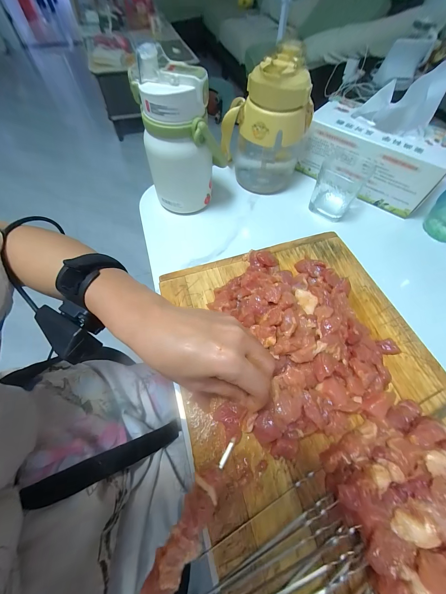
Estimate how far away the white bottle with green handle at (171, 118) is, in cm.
33.6
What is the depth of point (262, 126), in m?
0.336
